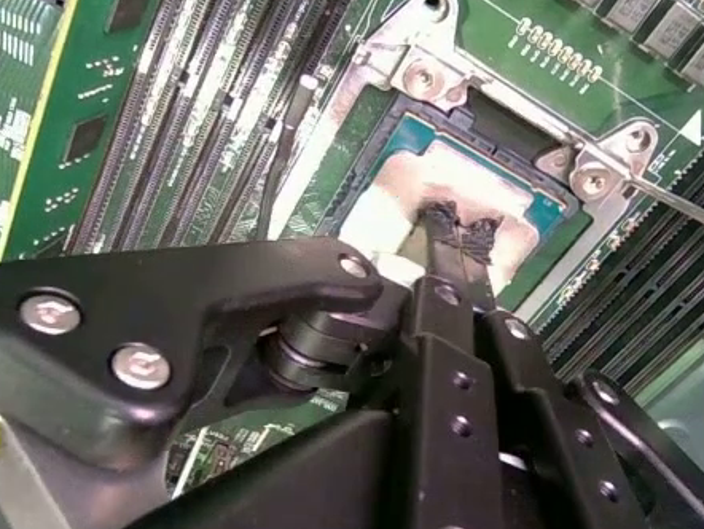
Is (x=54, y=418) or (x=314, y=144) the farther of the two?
(x=314, y=144)

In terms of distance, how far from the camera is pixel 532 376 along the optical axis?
10.8 cm

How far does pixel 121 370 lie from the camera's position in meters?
0.069

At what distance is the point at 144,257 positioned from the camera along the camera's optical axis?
8.8 cm

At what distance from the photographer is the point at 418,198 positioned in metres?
0.150

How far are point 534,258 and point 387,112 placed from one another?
0.054 meters

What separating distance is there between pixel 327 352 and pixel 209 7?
0.250ft

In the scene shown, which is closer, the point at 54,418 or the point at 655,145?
the point at 54,418

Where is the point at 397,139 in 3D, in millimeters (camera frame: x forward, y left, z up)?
(144, -10, 28)

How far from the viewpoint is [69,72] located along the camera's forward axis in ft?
0.381

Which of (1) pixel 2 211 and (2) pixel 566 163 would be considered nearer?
(2) pixel 566 163

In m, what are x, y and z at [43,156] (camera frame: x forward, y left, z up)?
(0.125, 0.059, 0.020)

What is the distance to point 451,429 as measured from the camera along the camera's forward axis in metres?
0.078

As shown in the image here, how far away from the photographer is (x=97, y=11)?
113 mm

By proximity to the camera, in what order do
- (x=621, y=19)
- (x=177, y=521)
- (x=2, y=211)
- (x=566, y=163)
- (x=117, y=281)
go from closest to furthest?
1. (x=177, y=521)
2. (x=117, y=281)
3. (x=621, y=19)
4. (x=566, y=163)
5. (x=2, y=211)

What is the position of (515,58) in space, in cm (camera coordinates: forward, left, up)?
(13.7, -3.5, 4.5)

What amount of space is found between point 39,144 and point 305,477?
86mm

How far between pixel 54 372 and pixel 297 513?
0.094 ft

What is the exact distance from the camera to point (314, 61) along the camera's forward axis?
0.139 meters

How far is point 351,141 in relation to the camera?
0.148m

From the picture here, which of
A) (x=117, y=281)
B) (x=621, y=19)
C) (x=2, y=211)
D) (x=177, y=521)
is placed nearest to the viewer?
(x=177, y=521)

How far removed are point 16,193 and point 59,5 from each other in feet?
0.126

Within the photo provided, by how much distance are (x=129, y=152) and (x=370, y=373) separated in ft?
0.262
